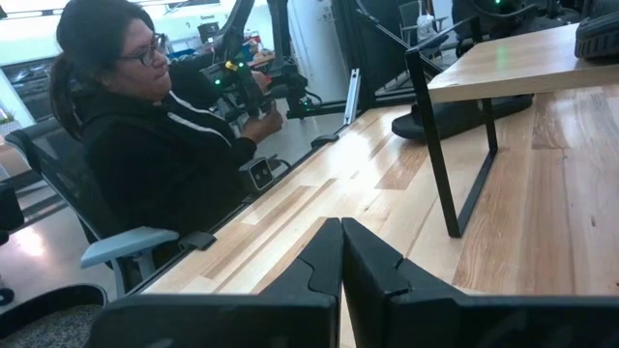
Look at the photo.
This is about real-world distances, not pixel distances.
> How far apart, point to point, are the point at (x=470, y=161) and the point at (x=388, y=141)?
7.1 in
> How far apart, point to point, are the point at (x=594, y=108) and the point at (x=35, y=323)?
27.8 in
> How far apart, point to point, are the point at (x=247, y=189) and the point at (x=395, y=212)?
10.1 in
